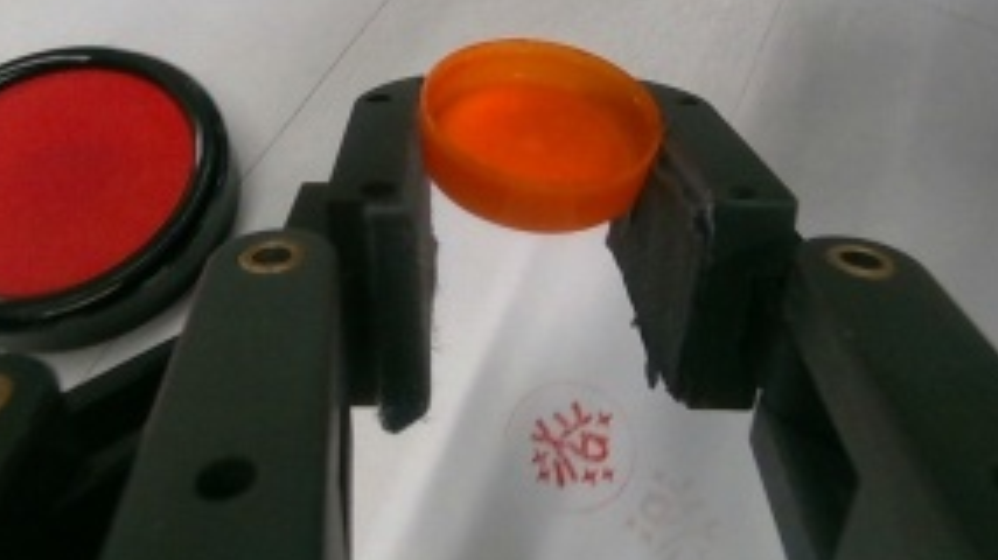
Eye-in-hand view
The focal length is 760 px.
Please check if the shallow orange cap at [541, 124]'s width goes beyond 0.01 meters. yes
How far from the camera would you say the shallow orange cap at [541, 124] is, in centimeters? The shallow orange cap at [541, 124] sits about 8 centimeters away.
